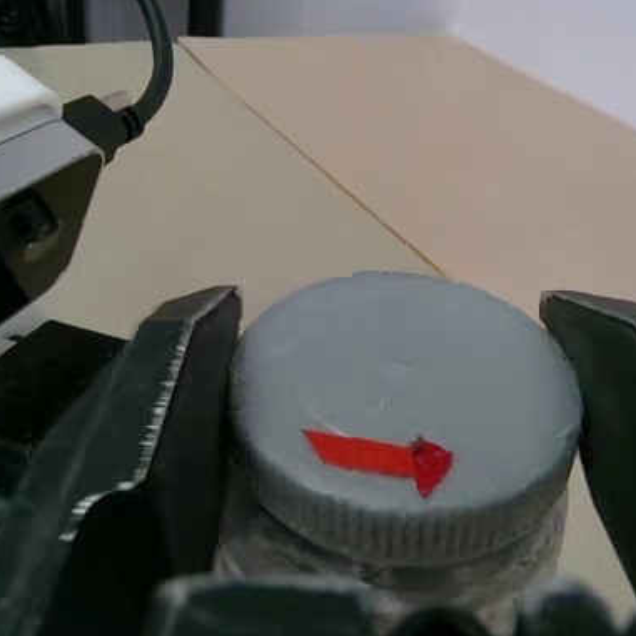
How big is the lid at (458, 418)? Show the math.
Actual span: about 4.2 cm
Opposite edges: (234, 418), (580, 418)
Span in pixels = 580 - 234 = 346 px
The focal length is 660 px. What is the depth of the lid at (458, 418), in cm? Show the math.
Depth = focal length * actual span / span in pixels = 660 * 4.2 / 346 = 8.0 cm
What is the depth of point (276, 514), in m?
0.075
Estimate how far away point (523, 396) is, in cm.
8.2
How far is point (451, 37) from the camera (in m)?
0.881
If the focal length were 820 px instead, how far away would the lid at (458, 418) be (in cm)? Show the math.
Depth = focal length * actual span / span in pixels = 820 * 4.2 / 346 = 10.0 cm
